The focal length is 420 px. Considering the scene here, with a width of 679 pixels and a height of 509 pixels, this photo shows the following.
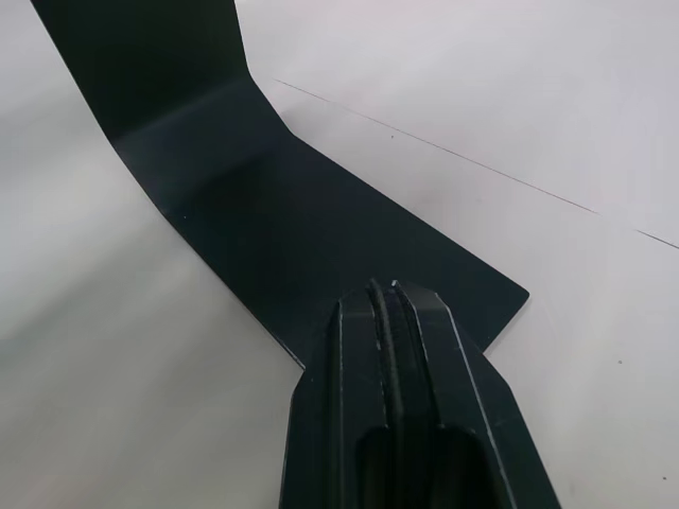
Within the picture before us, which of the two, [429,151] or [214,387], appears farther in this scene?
[429,151]

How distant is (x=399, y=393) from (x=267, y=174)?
9.5cm

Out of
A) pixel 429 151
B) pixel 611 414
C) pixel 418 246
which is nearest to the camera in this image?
pixel 611 414

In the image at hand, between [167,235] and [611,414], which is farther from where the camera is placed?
[167,235]

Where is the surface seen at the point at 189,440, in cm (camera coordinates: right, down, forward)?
(-3.3, 4.1, 9.1)

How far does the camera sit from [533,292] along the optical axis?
4.45 inches

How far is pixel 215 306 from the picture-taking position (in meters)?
0.112

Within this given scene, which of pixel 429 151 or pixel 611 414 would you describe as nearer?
pixel 611 414

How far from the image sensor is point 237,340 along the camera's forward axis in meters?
0.106

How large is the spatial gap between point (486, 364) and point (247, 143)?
4.33 inches

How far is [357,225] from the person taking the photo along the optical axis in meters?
0.123

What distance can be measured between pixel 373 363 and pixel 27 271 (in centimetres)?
11.2

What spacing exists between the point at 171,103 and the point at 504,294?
0.369 ft

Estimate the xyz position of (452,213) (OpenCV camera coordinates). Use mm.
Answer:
(35, -13, 130)

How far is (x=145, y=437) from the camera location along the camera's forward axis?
0.093m

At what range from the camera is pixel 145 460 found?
0.294 ft

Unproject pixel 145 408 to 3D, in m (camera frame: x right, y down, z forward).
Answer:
(-0.045, 0.036, 0.096)

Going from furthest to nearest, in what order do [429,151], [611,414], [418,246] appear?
[429,151]
[418,246]
[611,414]

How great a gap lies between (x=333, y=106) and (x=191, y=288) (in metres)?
0.092

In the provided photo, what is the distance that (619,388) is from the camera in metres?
0.098

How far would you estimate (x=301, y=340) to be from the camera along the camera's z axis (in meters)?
0.101

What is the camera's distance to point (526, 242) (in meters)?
0.123

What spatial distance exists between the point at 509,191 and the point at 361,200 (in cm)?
4.9
